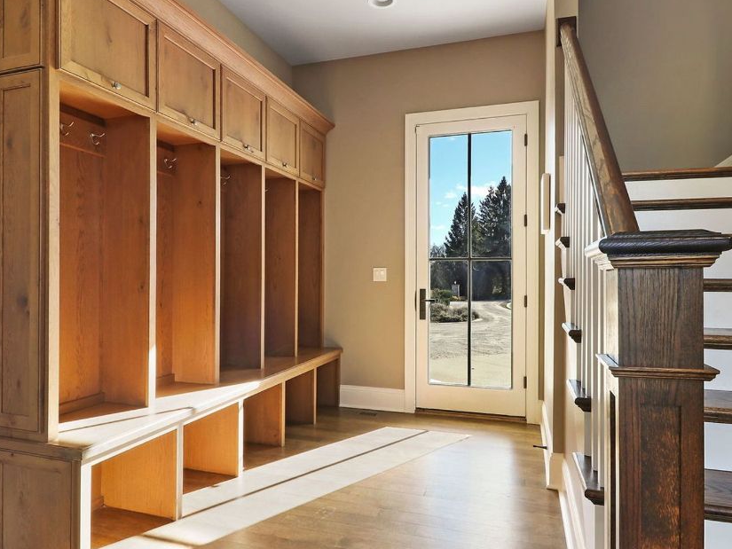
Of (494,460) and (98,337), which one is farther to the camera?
(494,460)

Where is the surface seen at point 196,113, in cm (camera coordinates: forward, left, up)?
(274, 91, 86)

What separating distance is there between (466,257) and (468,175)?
26.5 inches

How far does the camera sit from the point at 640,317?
0.95 meters

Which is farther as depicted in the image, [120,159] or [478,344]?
[478,344]

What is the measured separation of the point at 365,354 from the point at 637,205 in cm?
272

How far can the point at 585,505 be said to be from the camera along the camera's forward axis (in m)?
1.78

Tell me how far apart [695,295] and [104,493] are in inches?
106

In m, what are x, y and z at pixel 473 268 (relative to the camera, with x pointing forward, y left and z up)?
(4.20, -0.87, 0.05)

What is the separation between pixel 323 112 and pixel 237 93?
1527mm

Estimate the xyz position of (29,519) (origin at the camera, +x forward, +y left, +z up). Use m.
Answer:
(1.91, 1.27, -0.93)

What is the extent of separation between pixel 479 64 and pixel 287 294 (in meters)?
2.40

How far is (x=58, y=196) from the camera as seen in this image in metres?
1.95

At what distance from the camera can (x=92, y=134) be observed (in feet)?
7.88

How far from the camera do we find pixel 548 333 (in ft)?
10.5

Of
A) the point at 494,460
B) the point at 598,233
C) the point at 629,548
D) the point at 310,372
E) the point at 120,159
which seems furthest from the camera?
the point at 310,372

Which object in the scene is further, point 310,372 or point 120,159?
point 310,372

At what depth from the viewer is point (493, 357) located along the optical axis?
415 cm

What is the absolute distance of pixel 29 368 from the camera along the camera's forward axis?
75.5 inches

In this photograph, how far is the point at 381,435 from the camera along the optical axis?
3687 mm

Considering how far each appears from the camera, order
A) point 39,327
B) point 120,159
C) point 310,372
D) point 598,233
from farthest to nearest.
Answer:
1. point 310,372
2. point 120,159
3. point 39,327
4. point 598,233

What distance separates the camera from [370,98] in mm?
4458

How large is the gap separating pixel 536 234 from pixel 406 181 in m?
1.13
